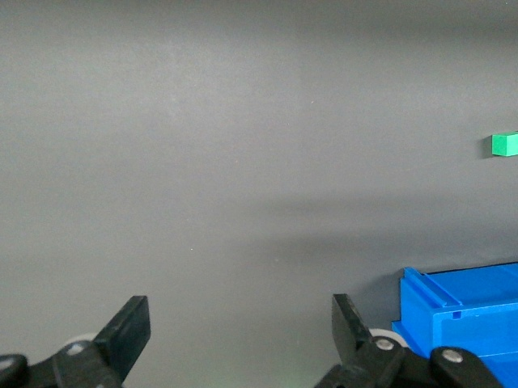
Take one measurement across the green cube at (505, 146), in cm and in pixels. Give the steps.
Real size ≈ 4.0 cm
Edge pixels: (505, 132), (505, 156)
Size in the image = 156 - 132 = 24 px
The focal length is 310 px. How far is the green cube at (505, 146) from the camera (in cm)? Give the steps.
Depth = focal length × real size / size in the image = 310 × 4.0 / 24 = 51.7 cm
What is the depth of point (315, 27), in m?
0.504
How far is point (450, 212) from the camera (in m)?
0.582
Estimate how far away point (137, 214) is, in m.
0.564
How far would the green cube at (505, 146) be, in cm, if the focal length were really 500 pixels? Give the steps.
Depth = focal length × real size / size in the image = 500 × 4.0 / 24 = 83.3 cm
